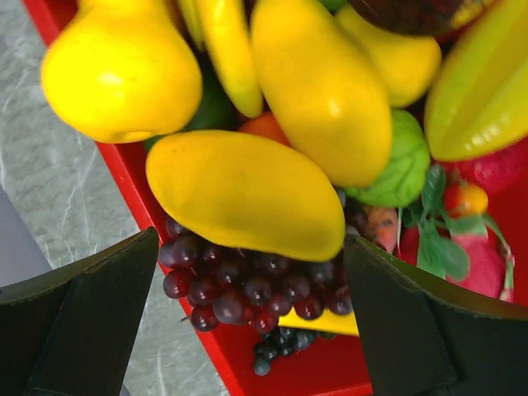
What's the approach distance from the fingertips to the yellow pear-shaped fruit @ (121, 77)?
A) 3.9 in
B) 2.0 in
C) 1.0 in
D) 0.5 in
B

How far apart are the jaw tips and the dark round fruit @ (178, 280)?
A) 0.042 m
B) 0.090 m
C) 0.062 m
B

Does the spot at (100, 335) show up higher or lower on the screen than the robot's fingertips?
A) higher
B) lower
B

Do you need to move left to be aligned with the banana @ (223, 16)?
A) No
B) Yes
B

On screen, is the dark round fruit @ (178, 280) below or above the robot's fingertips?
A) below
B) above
A

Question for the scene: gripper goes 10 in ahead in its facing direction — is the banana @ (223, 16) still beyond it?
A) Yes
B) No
B

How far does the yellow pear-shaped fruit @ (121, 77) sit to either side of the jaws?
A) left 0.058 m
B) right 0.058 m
A

